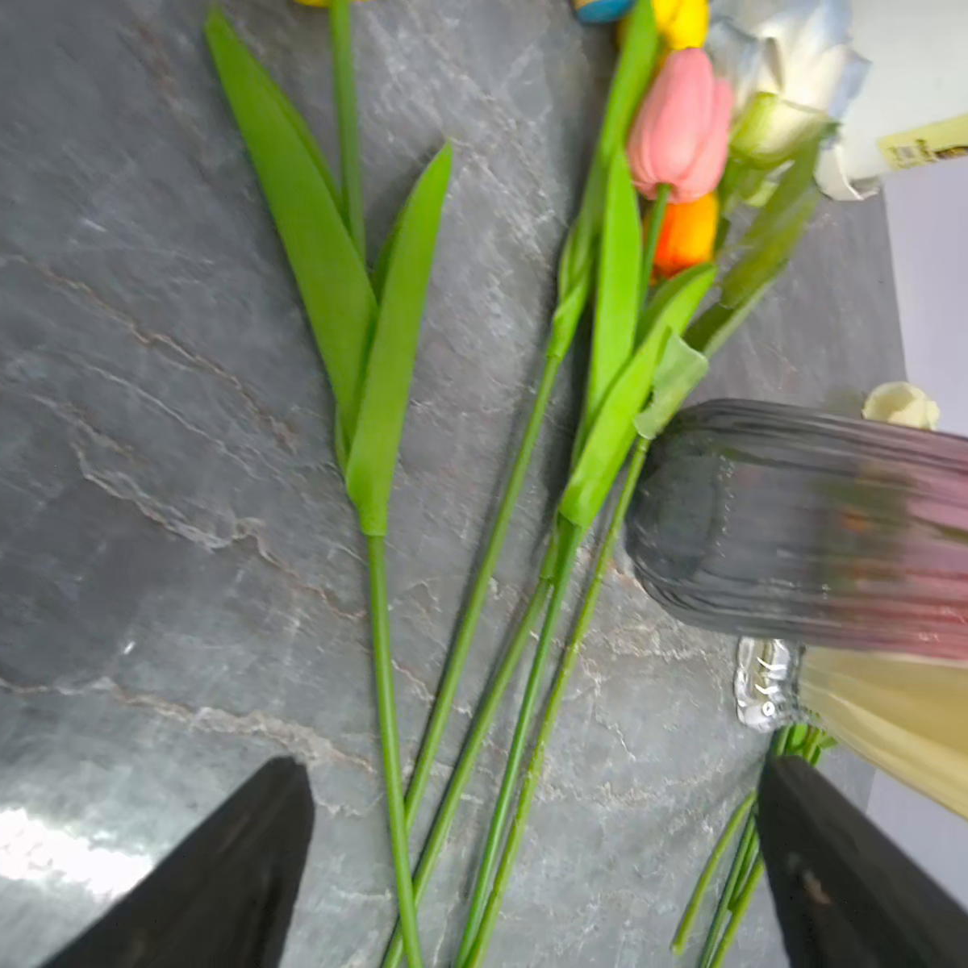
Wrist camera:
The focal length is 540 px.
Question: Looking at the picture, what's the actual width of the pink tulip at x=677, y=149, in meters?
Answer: about 0.03 m

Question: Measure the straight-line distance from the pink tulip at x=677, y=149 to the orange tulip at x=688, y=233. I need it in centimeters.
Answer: about 3 cm

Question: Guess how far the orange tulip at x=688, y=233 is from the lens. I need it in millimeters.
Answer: about 216 mm

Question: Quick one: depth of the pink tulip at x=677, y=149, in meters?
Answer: about 0.19 m

